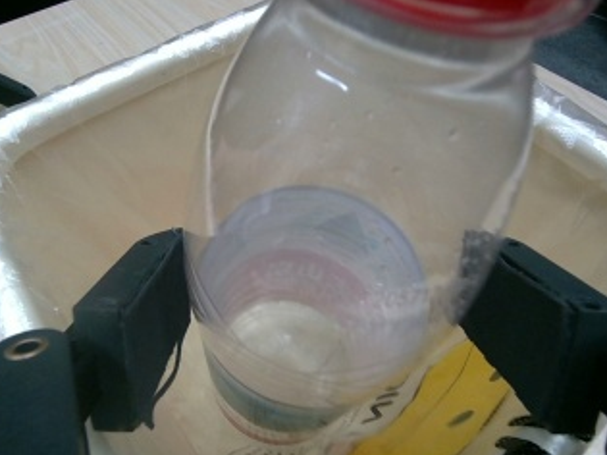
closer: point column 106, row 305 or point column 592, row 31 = point column 106, row 305
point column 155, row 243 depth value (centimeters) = 9
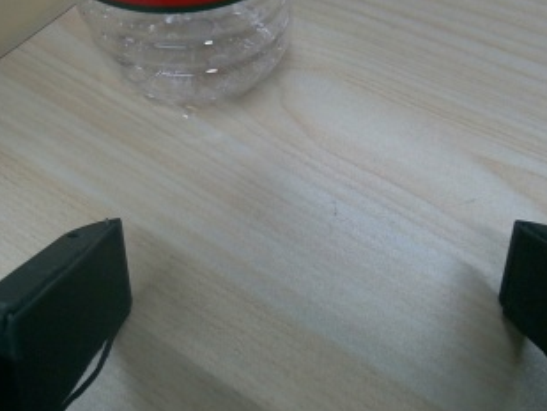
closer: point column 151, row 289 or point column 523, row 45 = point column 151, row 289
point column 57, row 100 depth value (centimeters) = 13
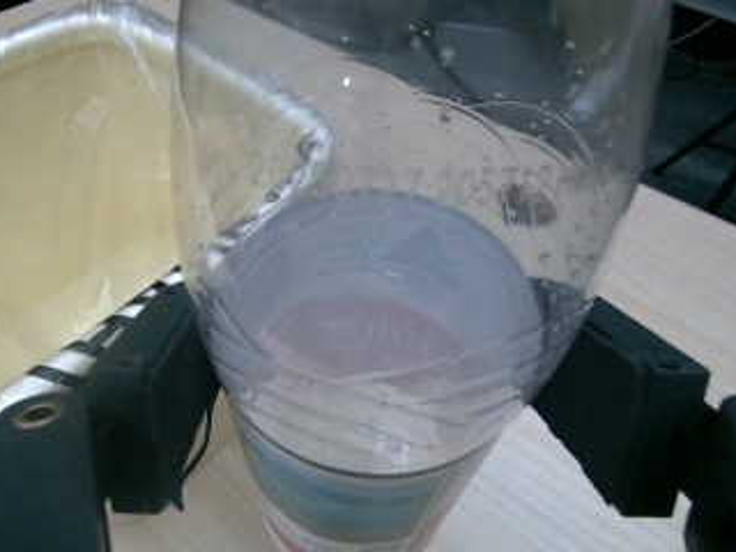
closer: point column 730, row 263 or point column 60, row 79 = point column 60, row 79
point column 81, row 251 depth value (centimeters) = 27
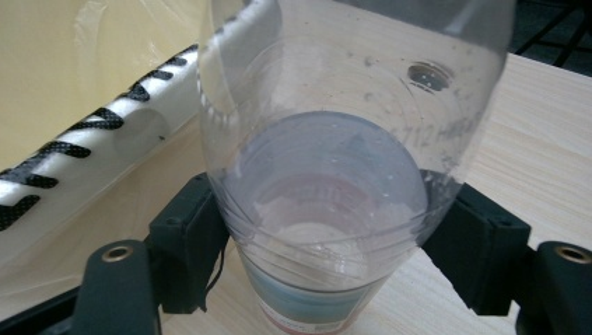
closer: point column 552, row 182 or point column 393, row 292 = point column 393, row 292
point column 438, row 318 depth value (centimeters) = 19
